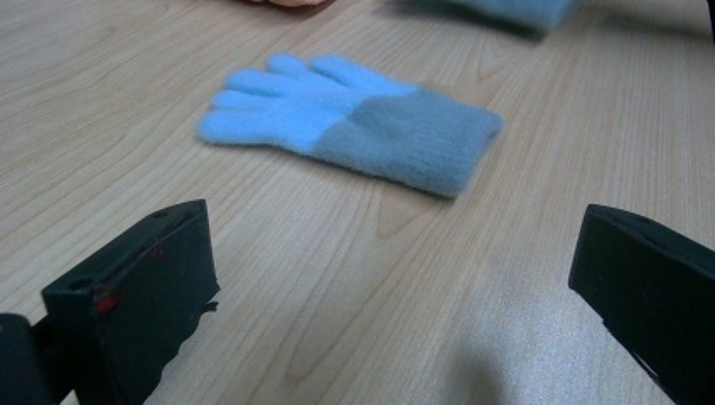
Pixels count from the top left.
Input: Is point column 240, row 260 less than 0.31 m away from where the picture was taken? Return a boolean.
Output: True
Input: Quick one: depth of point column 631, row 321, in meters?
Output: 0.073
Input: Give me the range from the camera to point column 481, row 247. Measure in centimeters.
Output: 13.9
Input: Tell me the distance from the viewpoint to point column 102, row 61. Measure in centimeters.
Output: 21.0
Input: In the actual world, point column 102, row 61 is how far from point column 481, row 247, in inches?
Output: 9.1
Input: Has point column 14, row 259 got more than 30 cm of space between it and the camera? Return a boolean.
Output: False
